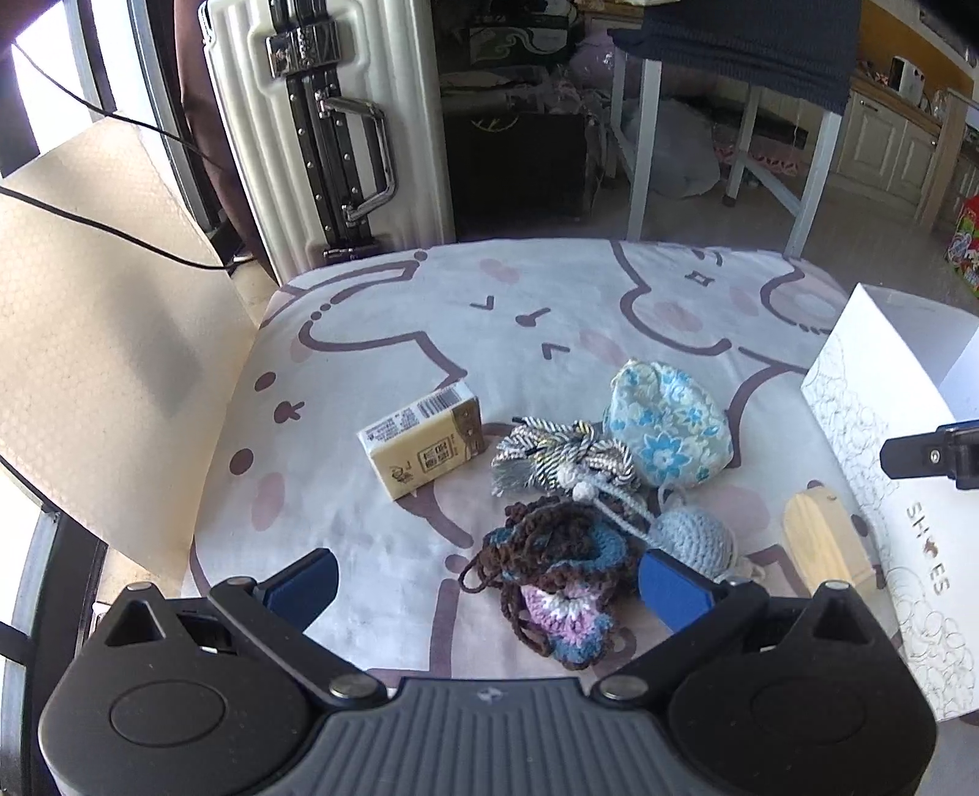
Operator: To keep the floral pouch in view, which half of the photo should you cover, the right or left?
Robot: Left.
Operator: To keep a napkin apart from the blue yarn ball, which side of the photo, left or right, should it be placed on?
Robot: Left.
Operator: Which border of the image, left or right, is nearer to the floral pouch?
Robot: Right.
Operator: Suppose the image is cut down the middle and the two halves trade places. Would the blue yarn ball then sit in the right-hand half?
Robot: No.
